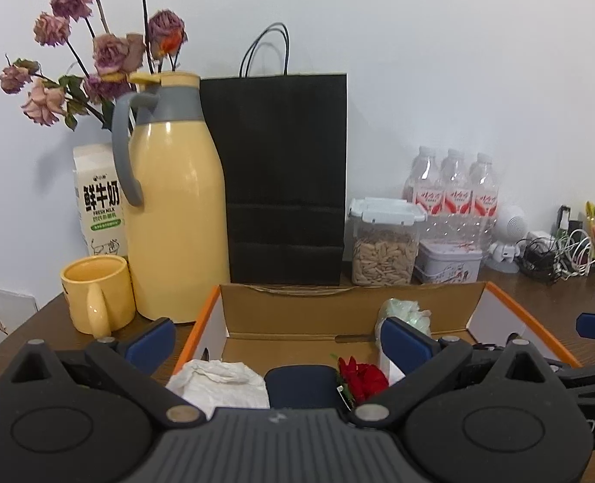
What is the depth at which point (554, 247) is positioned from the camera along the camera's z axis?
0.546 m

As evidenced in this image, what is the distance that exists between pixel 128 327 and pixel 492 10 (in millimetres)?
895

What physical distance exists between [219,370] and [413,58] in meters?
0.602

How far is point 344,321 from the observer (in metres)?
0.362

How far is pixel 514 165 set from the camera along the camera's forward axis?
57.0cm

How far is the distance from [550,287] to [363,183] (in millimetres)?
440

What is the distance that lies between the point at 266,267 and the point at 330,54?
1.320ft

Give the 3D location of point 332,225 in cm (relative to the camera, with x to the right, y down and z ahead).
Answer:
(5.4, -2.4, 49.5)

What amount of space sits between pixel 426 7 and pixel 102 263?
734mm

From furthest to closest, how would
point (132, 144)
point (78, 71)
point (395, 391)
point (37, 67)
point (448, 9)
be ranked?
point (78, 71) > point (448, 9) > point (37, 67) > point (132, 144) > point (395, 391)

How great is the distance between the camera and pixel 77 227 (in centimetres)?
62.4

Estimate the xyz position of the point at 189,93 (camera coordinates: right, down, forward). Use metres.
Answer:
(-0.130, -0.182, 0.350)

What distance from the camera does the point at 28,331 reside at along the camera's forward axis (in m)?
0.319

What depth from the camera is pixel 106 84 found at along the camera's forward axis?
0.348 m

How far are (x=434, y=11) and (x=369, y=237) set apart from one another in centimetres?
48.1

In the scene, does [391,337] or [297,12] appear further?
[297,12]

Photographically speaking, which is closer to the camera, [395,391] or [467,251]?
[395,391]

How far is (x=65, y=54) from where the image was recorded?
1.638 feet

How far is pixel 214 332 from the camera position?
307 mm

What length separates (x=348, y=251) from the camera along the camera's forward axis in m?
0.578

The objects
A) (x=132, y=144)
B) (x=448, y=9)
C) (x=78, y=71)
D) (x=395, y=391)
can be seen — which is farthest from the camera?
(x=78, y=71)

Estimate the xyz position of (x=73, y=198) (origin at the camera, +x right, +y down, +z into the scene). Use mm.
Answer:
(-509, -98, 605)
